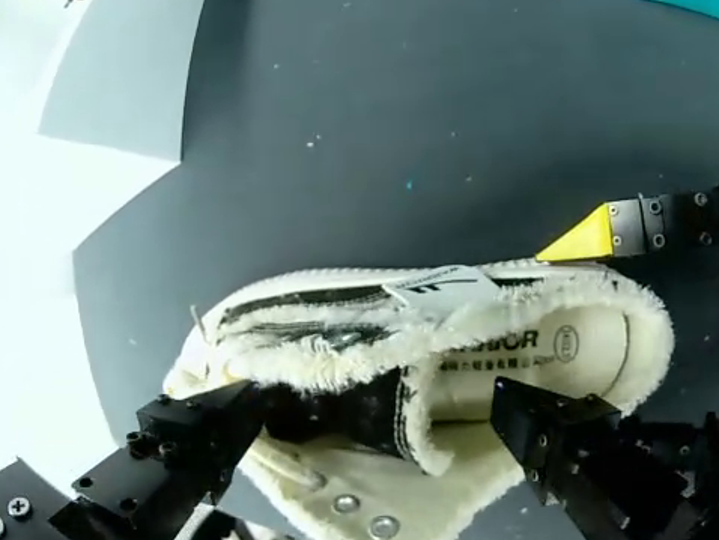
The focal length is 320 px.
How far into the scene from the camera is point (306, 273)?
17.4cm

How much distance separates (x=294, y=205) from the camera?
19.1cm

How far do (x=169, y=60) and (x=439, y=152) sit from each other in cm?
27.3

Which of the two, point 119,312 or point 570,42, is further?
point 119,312

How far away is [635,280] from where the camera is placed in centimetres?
11.5

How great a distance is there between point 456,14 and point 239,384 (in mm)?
229

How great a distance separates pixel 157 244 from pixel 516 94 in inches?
12.03

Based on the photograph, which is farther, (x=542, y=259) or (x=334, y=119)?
(x=334, y=119)

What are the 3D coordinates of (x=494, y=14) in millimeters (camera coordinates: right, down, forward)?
(79, -160, 135)

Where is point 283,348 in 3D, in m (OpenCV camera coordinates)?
(-0.020, 0.020, 0.078)

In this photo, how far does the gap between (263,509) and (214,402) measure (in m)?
0.238

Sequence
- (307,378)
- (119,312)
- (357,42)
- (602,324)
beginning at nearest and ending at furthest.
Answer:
(307,378) < (602,324) < (357,42) < (119,312)

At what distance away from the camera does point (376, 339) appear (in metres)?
0.070

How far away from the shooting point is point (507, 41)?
5.30 inches

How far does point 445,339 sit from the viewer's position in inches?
2.88

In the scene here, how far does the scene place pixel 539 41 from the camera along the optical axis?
0.127m

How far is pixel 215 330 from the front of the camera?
0.149 m

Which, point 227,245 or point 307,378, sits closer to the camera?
point 307,378

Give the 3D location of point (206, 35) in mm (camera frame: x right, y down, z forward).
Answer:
(-162, -241, 232)

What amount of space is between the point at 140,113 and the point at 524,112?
279 mm

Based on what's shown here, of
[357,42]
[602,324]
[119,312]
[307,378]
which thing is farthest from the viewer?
[119,312]

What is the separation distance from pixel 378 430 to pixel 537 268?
0.088 metres

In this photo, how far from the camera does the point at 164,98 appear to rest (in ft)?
0.710
